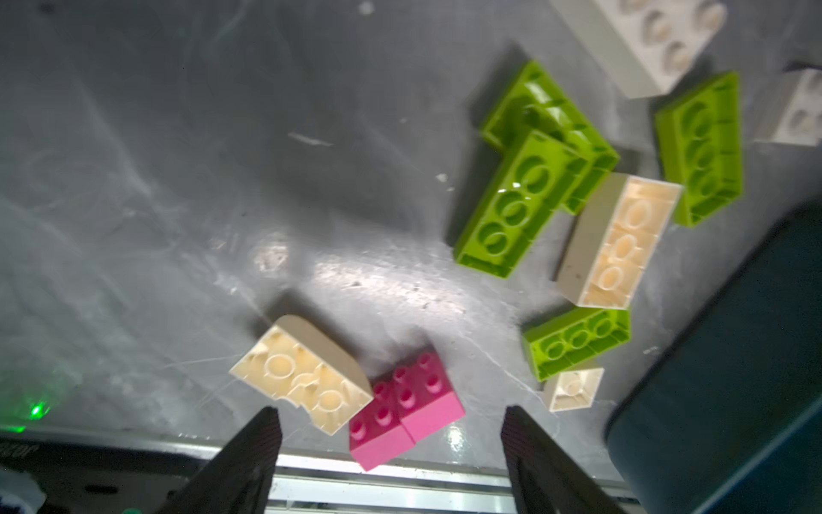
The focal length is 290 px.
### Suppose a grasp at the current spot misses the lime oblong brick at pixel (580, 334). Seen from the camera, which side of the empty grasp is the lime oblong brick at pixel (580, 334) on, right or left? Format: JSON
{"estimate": "right"}

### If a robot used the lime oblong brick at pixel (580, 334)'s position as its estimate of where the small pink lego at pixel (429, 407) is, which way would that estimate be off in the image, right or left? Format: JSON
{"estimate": "right"}

